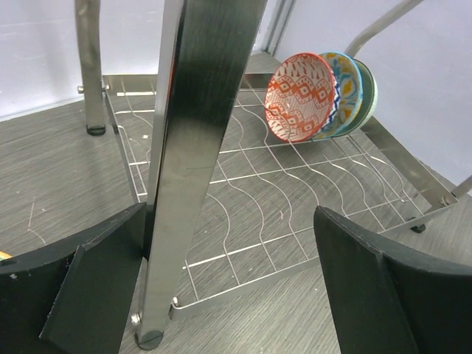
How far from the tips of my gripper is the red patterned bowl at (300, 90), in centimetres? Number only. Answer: 30.1
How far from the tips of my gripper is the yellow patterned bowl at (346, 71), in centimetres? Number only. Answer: 30.8
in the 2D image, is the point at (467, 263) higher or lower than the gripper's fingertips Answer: lower
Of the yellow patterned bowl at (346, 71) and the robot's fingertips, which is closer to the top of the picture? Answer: the yellow patterned bowl at (346, 71)
